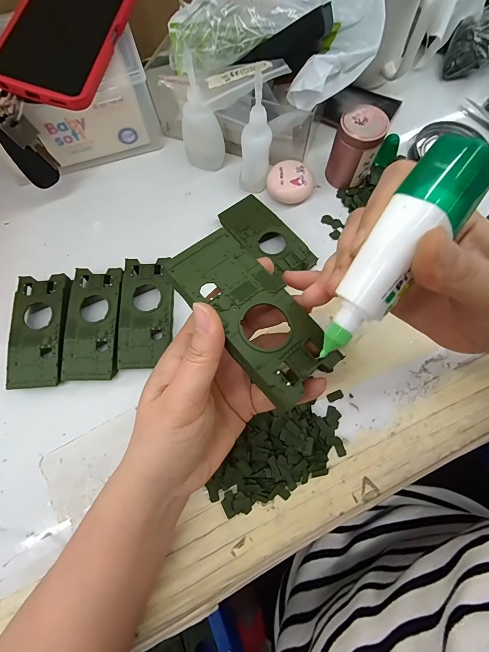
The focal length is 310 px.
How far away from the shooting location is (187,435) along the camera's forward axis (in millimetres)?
162

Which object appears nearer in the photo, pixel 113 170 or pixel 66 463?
pixel 66 463

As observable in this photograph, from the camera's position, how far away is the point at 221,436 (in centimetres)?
19.9

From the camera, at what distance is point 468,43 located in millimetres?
373

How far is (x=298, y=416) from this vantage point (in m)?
0.259

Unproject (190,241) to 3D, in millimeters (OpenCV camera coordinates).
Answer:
(-54, -85, 315)

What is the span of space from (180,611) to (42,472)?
0.500ft

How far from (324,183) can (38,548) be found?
430mm

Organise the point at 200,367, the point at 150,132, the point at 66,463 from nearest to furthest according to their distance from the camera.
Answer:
the point at 200,367
the point at 66,463
the point at 150,132

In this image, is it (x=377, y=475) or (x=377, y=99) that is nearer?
(x=377, y=475)

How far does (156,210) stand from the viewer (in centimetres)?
34.5

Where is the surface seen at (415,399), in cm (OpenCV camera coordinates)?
(15.0, 6.5, 27.4)

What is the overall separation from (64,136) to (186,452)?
344mm

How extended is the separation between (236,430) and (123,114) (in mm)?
333

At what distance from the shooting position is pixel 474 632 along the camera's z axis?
16.8 cm

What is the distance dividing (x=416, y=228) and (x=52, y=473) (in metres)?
0.313

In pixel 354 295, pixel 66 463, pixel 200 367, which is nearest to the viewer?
pixel 354 295

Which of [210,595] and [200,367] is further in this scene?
[210,595]

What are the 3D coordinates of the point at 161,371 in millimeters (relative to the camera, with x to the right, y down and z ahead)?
(-49, 27, 183)

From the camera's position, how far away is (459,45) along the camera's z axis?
380 mm

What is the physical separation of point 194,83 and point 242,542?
15.28 inches

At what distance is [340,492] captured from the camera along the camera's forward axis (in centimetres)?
25.2

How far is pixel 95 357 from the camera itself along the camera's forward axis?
0.910 feet
